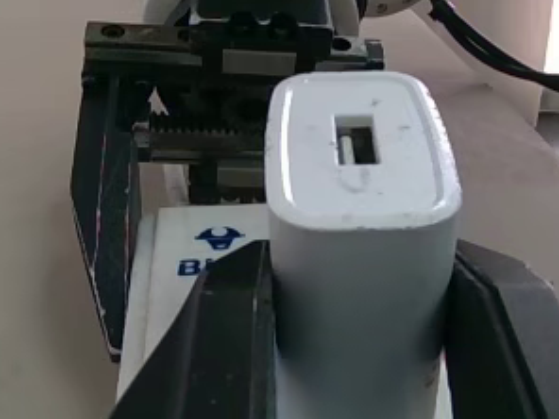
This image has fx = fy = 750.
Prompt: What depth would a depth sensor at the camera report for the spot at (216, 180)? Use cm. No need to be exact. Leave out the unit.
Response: 21

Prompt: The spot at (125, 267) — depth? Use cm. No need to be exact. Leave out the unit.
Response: 15

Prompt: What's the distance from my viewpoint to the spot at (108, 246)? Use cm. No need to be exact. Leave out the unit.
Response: 15

